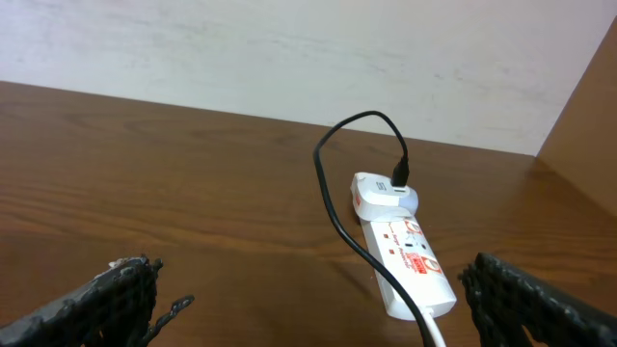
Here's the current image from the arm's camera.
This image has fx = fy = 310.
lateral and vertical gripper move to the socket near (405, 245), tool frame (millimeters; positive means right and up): +102, -134
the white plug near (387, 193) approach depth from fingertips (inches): 9
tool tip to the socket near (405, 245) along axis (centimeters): 19
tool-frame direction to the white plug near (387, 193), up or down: down
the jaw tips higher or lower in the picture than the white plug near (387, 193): lower
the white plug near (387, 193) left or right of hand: right
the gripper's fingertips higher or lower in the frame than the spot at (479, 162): lower
